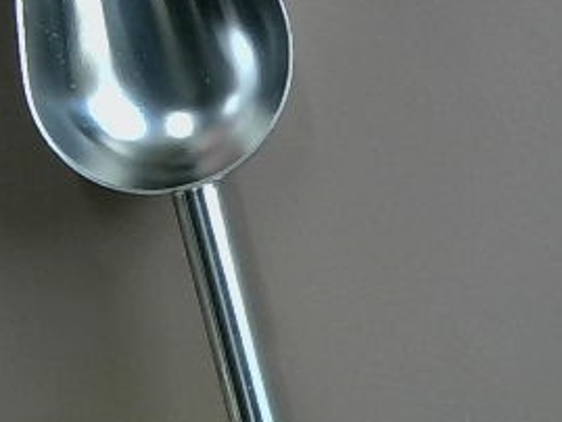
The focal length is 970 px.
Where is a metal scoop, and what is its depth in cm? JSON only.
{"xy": [153, 30], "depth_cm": 36.0}
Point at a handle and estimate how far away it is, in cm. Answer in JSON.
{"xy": [199, 207], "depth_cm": 34.4}
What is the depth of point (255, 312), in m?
0.400
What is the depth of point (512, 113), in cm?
38.7
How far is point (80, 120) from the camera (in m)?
0.352
